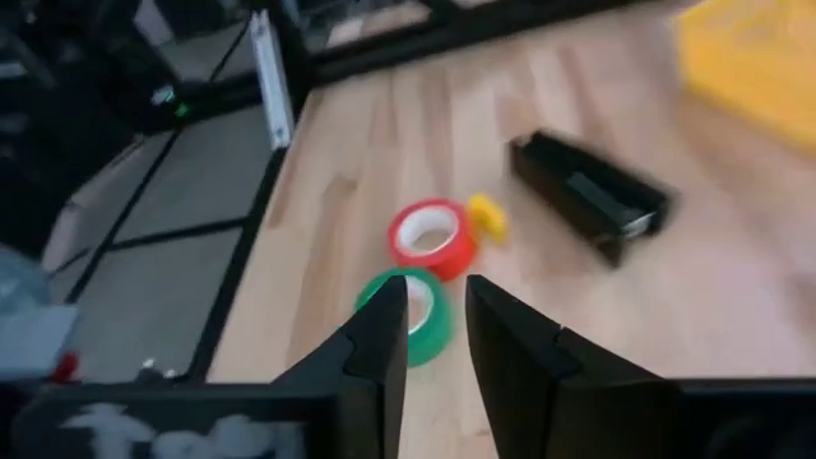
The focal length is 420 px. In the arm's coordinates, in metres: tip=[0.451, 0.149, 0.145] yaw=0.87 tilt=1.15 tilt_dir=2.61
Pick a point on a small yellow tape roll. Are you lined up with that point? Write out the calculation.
Small yellow tape roll: at (486, 218)
Where the gripper would land if lowered straight down: (528, 455)
Error right in the picture ≈ 0.003 m
Error up in the picture ≈ 0.152 m
Picture right, in the arm's axes = (cos(yaw), sin(yaw)) = (cos(0.87), sin(0.87)) = (0.645, 0.764)
Picture up, in the arm's axes = (-sin(yaw), cos(yaw)) = (-0.764, 0.645)
Move = error right × picture right + error up × picture up = 0.003 × (0.645, 0.764) + 0.152 × (-0.764, 0.645) = (-0.114, 0.100) m
Goal = tip + move = (0.451, 0.149) + (-0.114, 0.100) = (0.337, 0.249) m
Distance to move = √((-0.114)² + 0.100²) = 0.152 m
Lined up (within 0.02 m)? 0.152 ≥ 0.02, so no
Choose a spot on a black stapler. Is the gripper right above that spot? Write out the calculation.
Black stapler: at (589, 198)
Where the gripper would land if lowered straight down: (528, 455)
Error right in the picture ≈ 0.071 m
Error up in the picture ≈ 0.138 m
Picture right, in the arm's axes = (cos(yaw), sin(yaw)) = (cos(0.87), sin(0.87)) = (0.645, 0.764)
Picture up, in the arm's axes = (-sin(yaw), cos(yaw)) = (-0.764, 0.645)
Move = error right × picture right + error up × picture up = 0.071 × (0.645, 0.764) + 0.138 × (-0.764, 0.645) = (-0.060, 0.143) m
Goal = tip + move = (0.451, 0.149) + (-0.060, 0.143) = (0.391, 0.292) m
Distance to move = √((-0.060)² + 0.143²) = 0.155 m
Lined up (within 0.02 m)? 0.155 ≥ 0.02, so no
